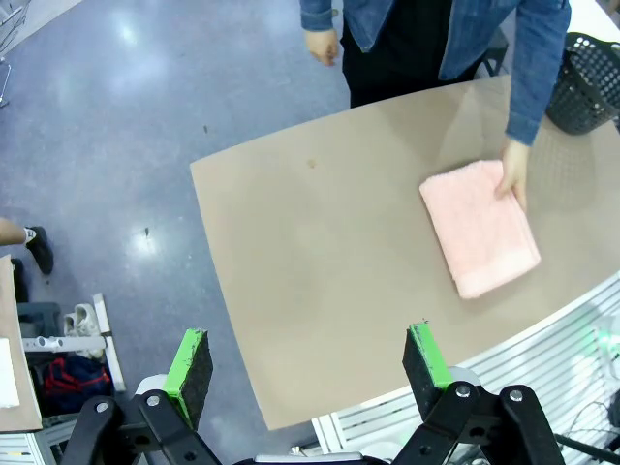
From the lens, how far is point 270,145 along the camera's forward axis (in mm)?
761

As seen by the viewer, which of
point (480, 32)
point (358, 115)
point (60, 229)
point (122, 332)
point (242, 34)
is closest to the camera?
point (480, 32)

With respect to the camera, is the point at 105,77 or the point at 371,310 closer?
the point at 371,310

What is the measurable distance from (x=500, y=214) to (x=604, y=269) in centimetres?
37.3

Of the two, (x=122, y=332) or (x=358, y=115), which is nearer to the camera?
(x=358, y=115)

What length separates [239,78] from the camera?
1.84 metres

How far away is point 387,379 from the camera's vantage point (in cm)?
63.7

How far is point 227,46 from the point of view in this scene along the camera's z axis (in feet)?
6.25

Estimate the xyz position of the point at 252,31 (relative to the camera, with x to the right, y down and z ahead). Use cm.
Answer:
(-35.4, -129.1, 192.3)

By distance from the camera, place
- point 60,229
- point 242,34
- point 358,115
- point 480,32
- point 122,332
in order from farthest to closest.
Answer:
1. point 242,34
2. point 60,229
3. point 122,332
4. point 358,115
5. point 480,32

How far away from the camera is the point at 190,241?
1.65 m

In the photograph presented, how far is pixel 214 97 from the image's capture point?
1820 mm

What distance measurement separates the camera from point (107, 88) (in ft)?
6.26

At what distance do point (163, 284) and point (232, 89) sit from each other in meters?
1.12

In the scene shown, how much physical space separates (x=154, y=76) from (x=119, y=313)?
142.8 cm

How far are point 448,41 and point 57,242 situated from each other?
211.2 cm

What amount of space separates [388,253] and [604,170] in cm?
69.3

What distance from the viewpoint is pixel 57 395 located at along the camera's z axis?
1373 mm

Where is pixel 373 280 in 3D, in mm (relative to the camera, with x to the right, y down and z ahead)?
(127, 84, 684)

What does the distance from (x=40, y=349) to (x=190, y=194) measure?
1036 millimetres

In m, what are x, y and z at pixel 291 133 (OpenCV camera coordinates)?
(-0.040, -0.235, 0.766)

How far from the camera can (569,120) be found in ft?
2.26
